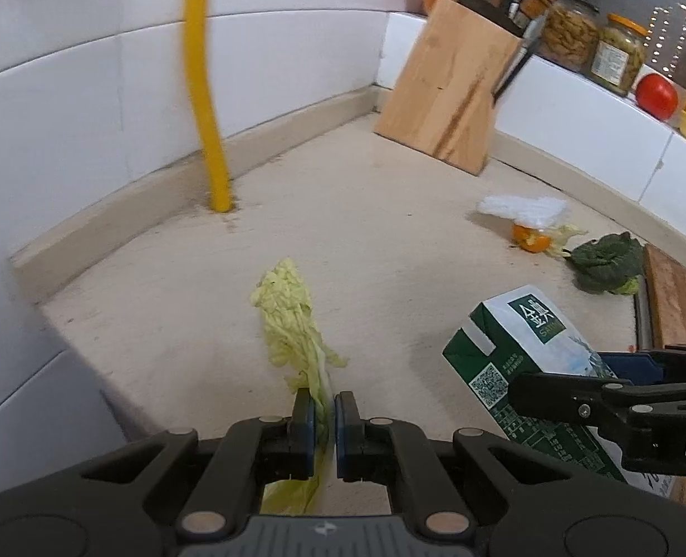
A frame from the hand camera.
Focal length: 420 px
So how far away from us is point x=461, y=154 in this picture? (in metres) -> The distance between the lens and point x=461, y=154 is 0.50 metres.
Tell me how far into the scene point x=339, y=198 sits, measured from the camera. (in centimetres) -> Measured from the camera, point x=339, y=198 is 41 centimetres away.
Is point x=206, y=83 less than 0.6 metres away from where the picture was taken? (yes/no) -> yes
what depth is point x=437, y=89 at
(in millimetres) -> The camera is separated from point x=437, y=89 by 470 millimetres.
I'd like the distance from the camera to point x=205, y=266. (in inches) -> Along the camera's viewing axis, point x=205, y=266 is 12 inches out.
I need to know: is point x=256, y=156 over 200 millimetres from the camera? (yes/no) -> yes
